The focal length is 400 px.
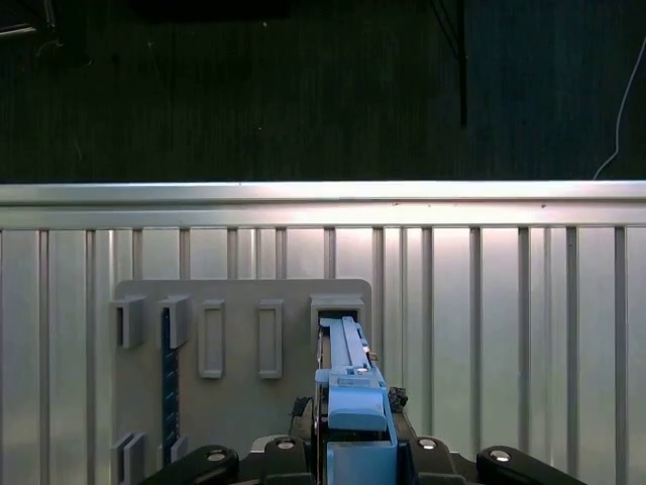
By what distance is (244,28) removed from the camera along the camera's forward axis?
3.712 ft

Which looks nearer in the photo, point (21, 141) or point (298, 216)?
point (298, 216)

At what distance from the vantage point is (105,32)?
1.135m

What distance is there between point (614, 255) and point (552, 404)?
133 mm

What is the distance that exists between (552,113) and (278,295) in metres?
1.146

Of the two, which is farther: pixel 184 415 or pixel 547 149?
pixel 547 149

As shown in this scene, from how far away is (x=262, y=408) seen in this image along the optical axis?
0.315 meters

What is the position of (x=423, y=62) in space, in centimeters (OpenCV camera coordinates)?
(28.5, -52.5, 112.8)

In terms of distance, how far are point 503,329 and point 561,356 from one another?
0.175 ft

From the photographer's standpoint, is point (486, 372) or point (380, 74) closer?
point (486, 372)

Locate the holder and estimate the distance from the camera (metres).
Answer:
[243, 404], 0.315 metres

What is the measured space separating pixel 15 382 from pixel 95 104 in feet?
3.431

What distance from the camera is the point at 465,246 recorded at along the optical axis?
0.326 metres

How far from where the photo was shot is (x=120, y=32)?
113.5cm

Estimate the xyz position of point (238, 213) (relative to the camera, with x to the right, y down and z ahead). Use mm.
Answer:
(-69, -27, 326)

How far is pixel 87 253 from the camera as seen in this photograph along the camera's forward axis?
1.074 feet

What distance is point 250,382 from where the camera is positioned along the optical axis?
0.315m

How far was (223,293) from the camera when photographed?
0.317m
